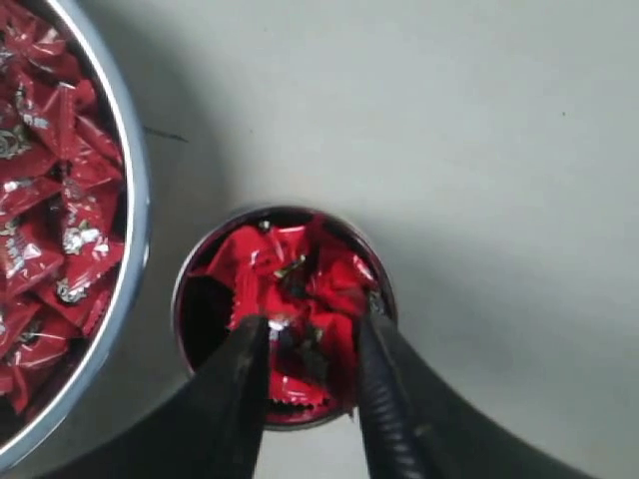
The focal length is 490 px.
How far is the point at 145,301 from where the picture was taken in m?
0.219

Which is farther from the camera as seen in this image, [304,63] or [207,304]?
[304,63]

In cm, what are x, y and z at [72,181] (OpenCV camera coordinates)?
(-9.2, -1.4, 18.5)

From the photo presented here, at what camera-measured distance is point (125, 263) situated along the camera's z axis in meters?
0.180

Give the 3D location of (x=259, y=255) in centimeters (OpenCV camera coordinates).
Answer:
(-1.7, 1.1, 14.0)

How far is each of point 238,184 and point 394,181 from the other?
0.234 feet

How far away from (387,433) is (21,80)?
0.646ft

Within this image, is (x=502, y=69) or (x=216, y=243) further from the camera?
(x=502, y=69)

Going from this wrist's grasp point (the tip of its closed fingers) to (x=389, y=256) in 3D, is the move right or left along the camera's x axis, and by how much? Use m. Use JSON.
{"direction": "right", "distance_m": 0.033}

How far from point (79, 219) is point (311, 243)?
0.352 ft

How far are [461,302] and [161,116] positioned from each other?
0.526 feet

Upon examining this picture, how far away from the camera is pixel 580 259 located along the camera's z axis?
0.231 meters

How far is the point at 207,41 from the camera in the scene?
0.221m

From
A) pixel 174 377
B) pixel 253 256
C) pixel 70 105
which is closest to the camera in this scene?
pixel 253 256

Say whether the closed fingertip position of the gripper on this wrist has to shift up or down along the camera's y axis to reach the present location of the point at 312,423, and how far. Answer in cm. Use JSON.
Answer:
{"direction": "down", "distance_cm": 2.8}

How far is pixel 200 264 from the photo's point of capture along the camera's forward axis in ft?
0.465

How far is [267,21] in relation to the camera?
22.2cm

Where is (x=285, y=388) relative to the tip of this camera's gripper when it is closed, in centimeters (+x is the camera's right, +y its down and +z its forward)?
(-0.9, 1.6, 1.9)

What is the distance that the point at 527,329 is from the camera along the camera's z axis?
23.0cm

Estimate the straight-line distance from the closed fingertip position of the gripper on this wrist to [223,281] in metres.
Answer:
0.038

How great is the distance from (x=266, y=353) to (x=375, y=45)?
165 millimetres

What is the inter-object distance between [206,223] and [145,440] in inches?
6.25

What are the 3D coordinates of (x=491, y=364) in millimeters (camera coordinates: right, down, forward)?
(80, 67, 229)

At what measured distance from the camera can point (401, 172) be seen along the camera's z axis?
226 mm

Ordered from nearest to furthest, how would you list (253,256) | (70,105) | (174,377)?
(253,256)
(70,105)
(174,377)

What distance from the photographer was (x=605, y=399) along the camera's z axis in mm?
232

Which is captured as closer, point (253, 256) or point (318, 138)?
point (253, 256)
